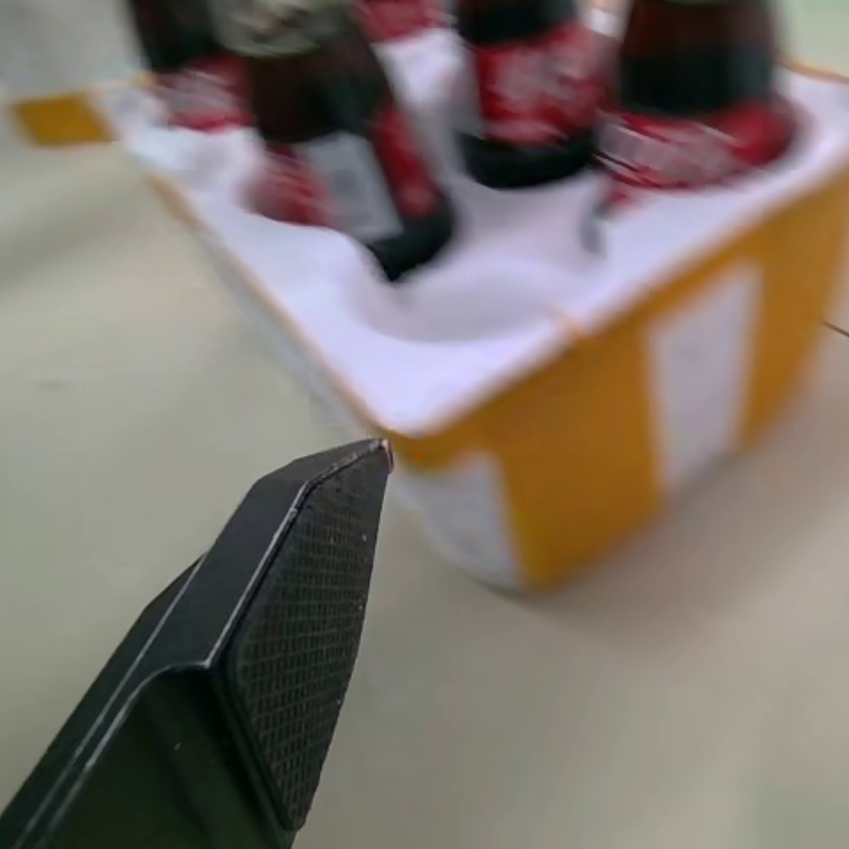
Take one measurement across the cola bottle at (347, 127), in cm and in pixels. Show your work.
Real span: about 4.3 cm
Edge pixels: (265, 166), (398, 104)
Span in the image = sqrt((398 - 265)^2 + (166 - 104)^2) = 147 px
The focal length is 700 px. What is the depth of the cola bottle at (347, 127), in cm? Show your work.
Distance = focal length * real span / span in the image = 700 * 4.3 / 147 = 20.5 cm
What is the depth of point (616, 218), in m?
0.17
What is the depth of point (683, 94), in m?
0.17
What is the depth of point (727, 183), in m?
0.18
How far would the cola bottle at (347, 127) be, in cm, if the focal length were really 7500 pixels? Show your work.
Distance = focal length * real span / span in the image = 7500 * 4.3 / 147 = 219.4 cm
